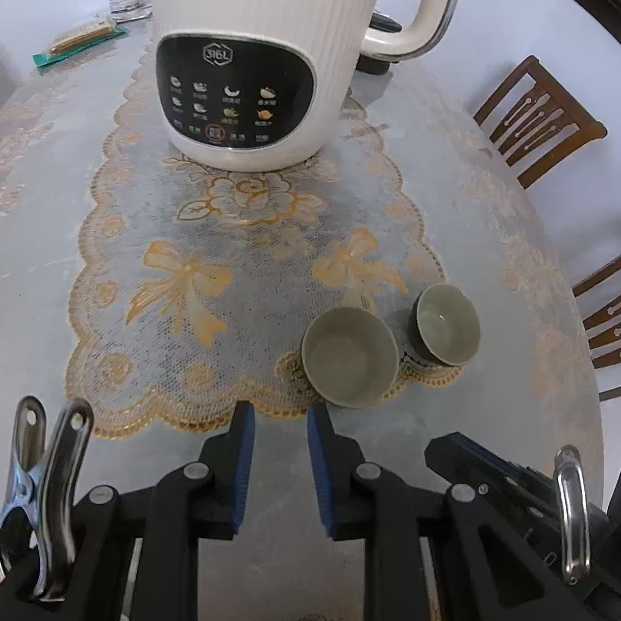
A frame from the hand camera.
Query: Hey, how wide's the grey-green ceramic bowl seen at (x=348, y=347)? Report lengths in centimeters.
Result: 5.7 centimeters.
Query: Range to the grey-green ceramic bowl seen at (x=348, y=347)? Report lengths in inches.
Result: 7.6 inches.
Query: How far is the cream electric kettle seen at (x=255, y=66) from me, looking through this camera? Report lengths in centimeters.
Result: 13.5 centimeters.
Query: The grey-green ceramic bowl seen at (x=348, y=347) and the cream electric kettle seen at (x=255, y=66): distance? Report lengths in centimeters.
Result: 18.5 centimeters.
